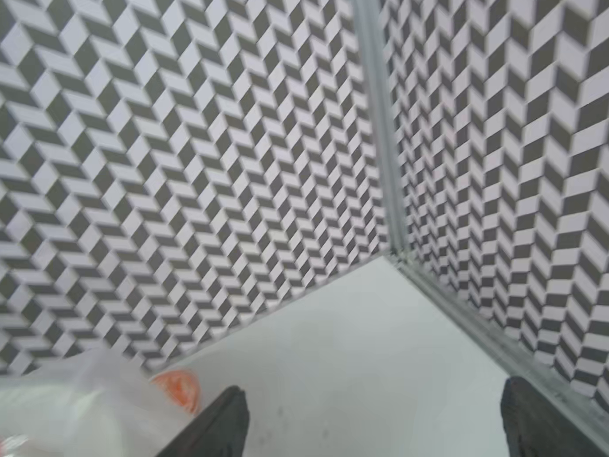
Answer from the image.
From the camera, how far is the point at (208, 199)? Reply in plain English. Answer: Looks like 45.9cm.
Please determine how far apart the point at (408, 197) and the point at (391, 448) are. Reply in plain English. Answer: Around 36.9cm.
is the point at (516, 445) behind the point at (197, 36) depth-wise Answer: no
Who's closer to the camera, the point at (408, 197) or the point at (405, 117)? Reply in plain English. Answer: It looks like the point at (405, 117) is nearer.
